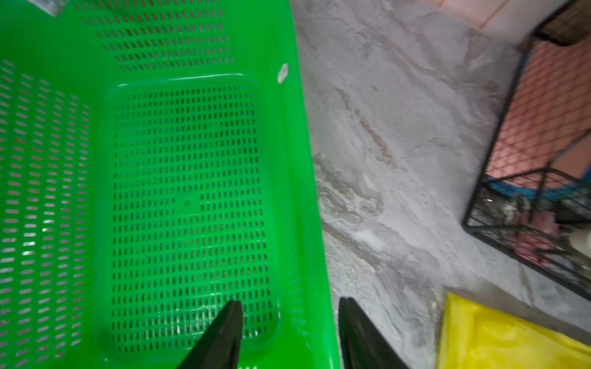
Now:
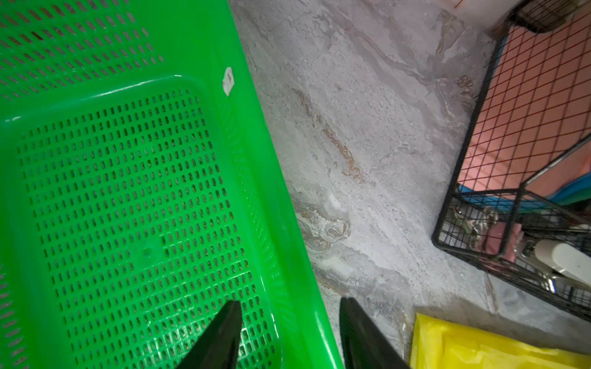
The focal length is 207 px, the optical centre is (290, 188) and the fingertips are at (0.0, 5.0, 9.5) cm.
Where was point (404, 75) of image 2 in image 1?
[433, 80]
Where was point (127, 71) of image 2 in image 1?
[205, 65]
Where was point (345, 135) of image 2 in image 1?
[380, 126]
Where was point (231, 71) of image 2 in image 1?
[287, 66]
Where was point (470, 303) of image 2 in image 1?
[503, 292]
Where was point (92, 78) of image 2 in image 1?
[180, 66]
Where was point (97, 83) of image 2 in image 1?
[182, 70]
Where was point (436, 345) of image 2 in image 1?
[468, 323]
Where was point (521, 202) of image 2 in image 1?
[548, 184]
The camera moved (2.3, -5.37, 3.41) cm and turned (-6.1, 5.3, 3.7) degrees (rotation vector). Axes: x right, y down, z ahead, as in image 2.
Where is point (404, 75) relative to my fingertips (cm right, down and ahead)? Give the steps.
In image 1: (433, 80)
Lens distortion: small
Without the rotation = (433, 80) rotated by (6.1, -5.3, -3.7) degrees = (407, 49)
Parallax in y = 49 − 75 = -26 px
Pixels from centre = 49 − 188 = -139 px
Depth = (focal length × move down − pixels from centre × move ahead) / parallax = (207 × (-5.37) − (-139) × 3.41) / (-26) = (-1111.59 − (-473.99)) / (-26) = -637.6 / (-26) = 24.5 cm
Right of the camera ≈ 13.5 cm
Down from the camera ≈ -12.5 cm
Offset = (right, down, depth) − fingertips = (13.5, -12.5, 24.5) − (0.0, 5.0, 9.5) = (13.5, -17.5, 15.0) cm
Would closing now pinch that exact spot? no
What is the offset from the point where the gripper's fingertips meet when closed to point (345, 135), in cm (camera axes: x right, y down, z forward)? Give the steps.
In image 1: (380, 126)
Lens distortion: small
Without the rotation = (380, 126) rotated by (6.1, -5.3, -3.7) degrees = (356, 99)
Parallax in y = 99 − 135 = -36 px
Pixels from centre = 99 − 188 = -89 px
Depth = (focal length × move down − pixels from centre × move ahead) / parallax = (207 × (-5.37) − (-89) × 3.41) / (-36) = (-1111.59 − (-303.49)) / (-36) = -808.1 / (-36) = 22.4 cm
Right of the camera ≈ 6.0 cm
Down from the camera ≈ -5.4 cm
Offset = (right, down, depth) − fingertips = (6.0, -5.4, 22.4) − (0.0, 5.0, 9.5) = (6.0, -10.4, 12.9) cm
Would closing now pinch that exact spot? no
